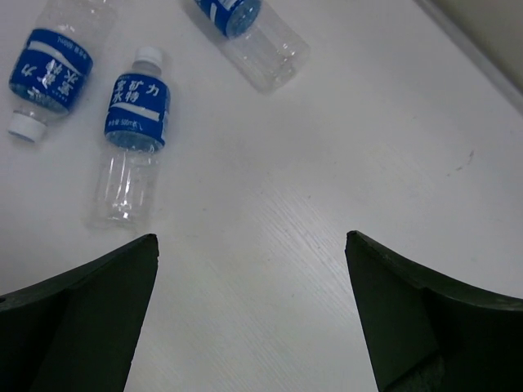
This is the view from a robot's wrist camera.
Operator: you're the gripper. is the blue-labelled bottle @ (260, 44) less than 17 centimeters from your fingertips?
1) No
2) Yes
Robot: 1)
